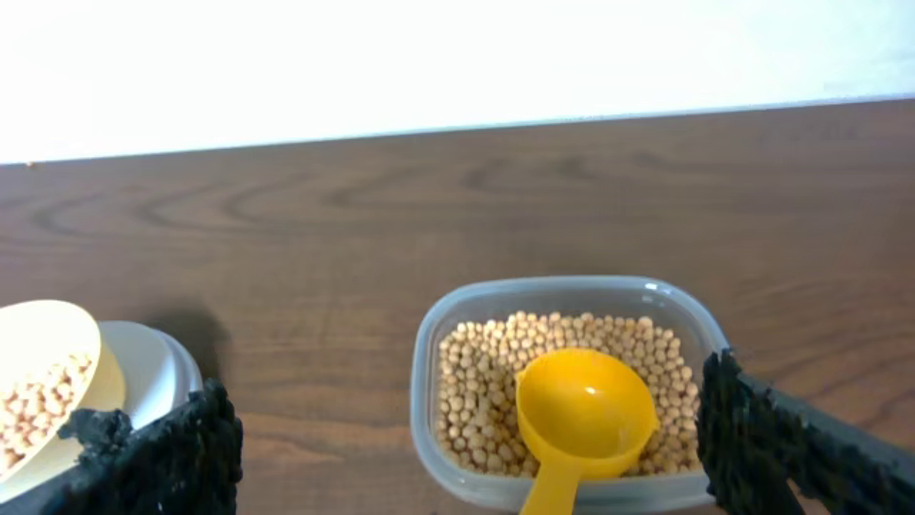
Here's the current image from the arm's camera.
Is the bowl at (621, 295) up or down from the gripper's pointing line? down
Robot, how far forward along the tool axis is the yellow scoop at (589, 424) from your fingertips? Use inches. 4.3 in
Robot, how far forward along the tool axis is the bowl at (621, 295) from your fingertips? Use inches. 6.5 in
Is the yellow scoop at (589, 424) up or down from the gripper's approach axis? down
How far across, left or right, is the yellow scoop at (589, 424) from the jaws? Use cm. 7.0 cm to the right
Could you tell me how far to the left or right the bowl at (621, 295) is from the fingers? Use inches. 3.8 in to the right
